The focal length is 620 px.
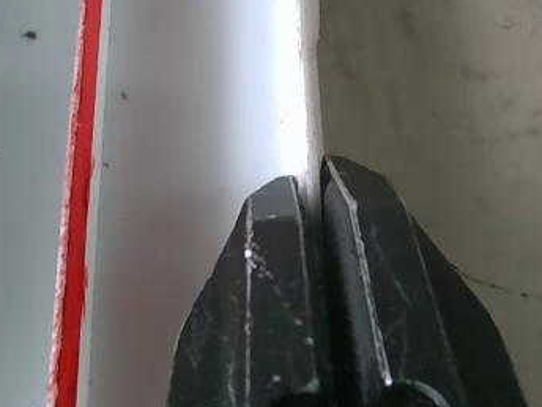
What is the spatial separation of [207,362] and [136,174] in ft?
0.176

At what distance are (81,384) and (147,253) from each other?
0.075ft

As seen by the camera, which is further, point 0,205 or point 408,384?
point 0,205

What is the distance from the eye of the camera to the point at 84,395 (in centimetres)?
9.4

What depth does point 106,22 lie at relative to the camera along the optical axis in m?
0.118

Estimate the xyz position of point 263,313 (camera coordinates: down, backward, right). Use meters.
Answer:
(0.011, -0.065, -0.001)

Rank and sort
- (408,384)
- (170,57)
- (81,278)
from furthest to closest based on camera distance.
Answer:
(170,57), (81,278), (408,384)

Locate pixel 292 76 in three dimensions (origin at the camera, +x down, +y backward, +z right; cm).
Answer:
(-2.3, -11.3, 0.4)

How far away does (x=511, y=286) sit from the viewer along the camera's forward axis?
0.110 meters

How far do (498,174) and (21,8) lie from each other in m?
0.098

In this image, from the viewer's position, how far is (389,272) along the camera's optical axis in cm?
6.8

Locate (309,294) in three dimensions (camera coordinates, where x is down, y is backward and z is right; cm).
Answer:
(1.0, -6.7, 0.4)

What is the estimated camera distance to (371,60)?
0.122 metres

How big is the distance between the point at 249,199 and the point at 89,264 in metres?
0.032

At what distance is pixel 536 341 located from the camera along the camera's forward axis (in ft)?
0.351

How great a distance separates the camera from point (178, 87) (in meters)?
0.116

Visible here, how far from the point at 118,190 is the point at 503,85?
0.077m

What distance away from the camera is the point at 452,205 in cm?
11.4

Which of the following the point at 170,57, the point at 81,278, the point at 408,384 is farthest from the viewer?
the point at 170,57

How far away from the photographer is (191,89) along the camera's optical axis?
117 millimetres

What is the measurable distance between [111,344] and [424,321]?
53mm

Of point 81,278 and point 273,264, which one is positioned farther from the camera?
point 81,278

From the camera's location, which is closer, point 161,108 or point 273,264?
point 273,264
